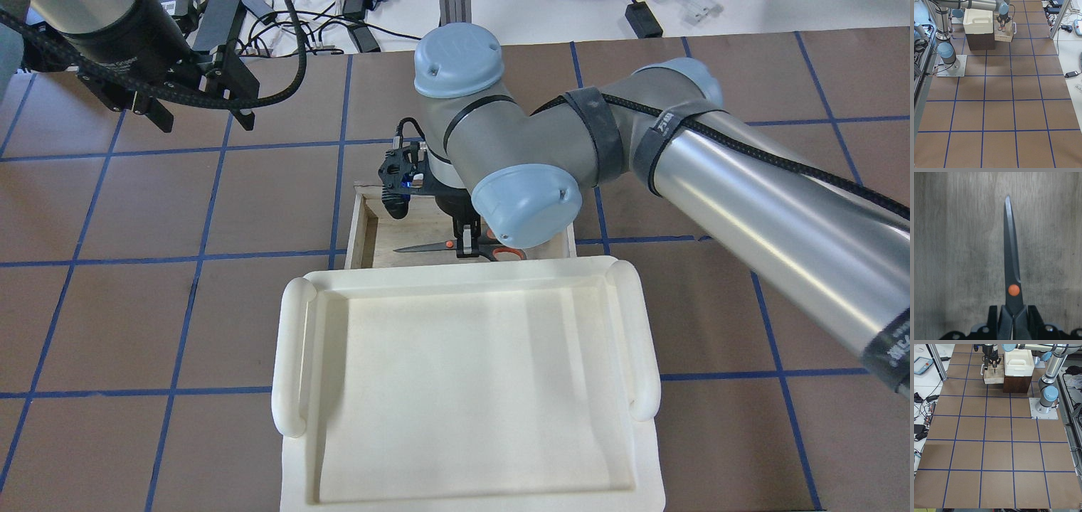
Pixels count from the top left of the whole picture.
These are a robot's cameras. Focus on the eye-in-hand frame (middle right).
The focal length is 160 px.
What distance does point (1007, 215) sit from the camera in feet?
0.514

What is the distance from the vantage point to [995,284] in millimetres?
186

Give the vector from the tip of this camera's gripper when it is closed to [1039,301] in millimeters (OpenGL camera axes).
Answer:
(35, 5, -32)

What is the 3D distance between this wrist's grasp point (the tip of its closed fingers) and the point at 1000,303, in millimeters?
32

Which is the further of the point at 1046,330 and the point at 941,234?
the point at 941,234

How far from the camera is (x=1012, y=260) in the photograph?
0.148 meters

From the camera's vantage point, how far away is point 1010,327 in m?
0.138

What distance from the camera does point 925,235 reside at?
17.7 centimetres

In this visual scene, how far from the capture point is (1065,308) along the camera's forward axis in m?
0.194

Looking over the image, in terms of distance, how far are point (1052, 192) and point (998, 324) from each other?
0.145 meters

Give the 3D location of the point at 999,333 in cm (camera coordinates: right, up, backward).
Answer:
(0.2, -6.3, -13.2)

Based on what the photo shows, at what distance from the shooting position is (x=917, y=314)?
7.45 inches

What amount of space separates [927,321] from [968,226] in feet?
0.395

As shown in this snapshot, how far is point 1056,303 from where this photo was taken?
0.193 metres

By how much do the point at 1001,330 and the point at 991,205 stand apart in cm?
12.3

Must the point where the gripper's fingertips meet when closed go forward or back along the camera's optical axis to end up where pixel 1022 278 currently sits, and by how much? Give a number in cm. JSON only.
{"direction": "forward", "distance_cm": 2.7}

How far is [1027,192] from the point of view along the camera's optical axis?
6.86 inches

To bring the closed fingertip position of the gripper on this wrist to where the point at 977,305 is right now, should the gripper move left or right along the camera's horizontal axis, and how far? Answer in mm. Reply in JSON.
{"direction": "left", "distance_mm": 38}

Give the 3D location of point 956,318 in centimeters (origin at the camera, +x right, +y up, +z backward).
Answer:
(-4.9, -7.4, -19.1)

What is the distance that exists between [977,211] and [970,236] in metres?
0.028

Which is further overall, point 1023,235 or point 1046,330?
point 1023,235

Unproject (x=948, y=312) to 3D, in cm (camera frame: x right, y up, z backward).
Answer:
(-5.8, -6.6, -19.0)

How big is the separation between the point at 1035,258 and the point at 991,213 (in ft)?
0.229

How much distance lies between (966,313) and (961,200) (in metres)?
0.127
